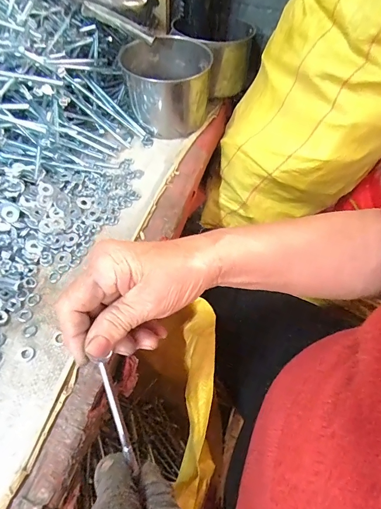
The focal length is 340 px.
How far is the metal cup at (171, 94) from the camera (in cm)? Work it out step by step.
Opposite edges: (165, 35), (165, 139)
Actual size ≈ 16.5 cm
Apparent size = 139 - 35 = 104 px
Depth = focal length × actual size / apparent size = 340 × 16.5 / 104 = 53.9 cm
